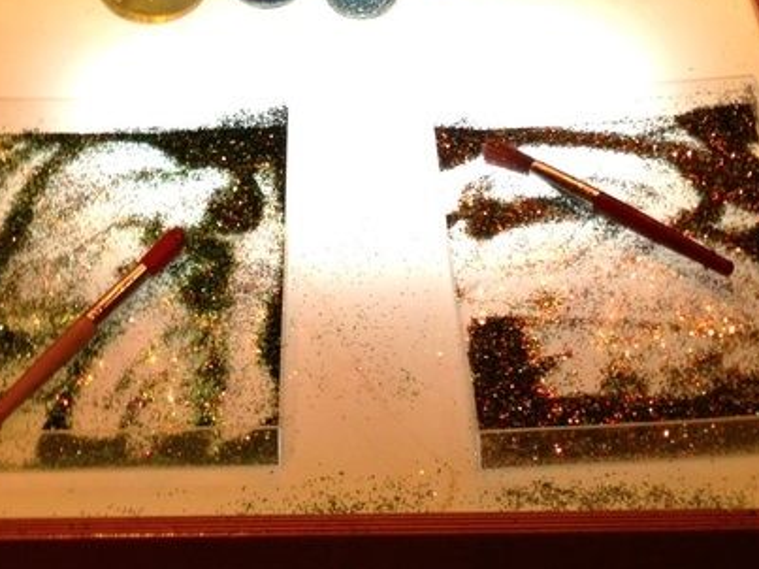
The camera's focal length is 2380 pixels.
(1) How long is the paintbrush at (607, 204), as best you can tell? (in cm)
Solution: The estimate for the length of the paintbrush at (607, 204) is 18 centimeters.
